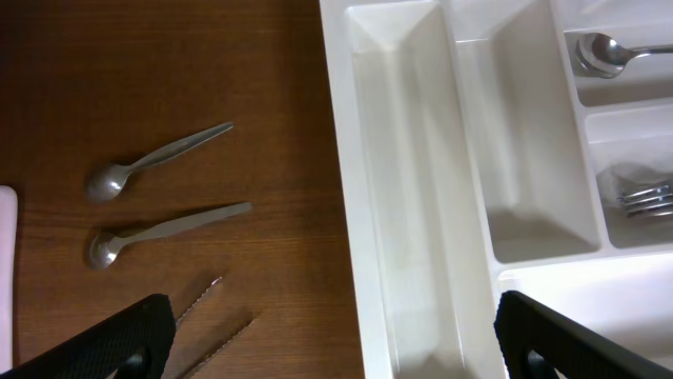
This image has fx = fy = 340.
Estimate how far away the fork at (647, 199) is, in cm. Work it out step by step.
True size ≈ 2.5 cm
Endpoints: (644, 185), (651, 215)
Size in the image = sqrt((651 - 644)^2 + (215 - 185)^2) = 31 px
Depth = focal length * true size / size in the image = 340 * 2.5 / 31 = 27.4 cm
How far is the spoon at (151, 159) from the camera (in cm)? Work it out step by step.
True size ≈ 11.8 cm
Endpoints: (87, 194), (217, 125)
Size in the image = sqrt((217 - 87)^2 + (194 - 125)^2) = 147 px
Depth = focal length * true size / size in the image = 340 * 11.8 / 147 = 27.3 cm
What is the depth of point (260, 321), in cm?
26.5
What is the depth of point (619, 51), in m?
0.30
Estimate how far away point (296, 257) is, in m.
0.27
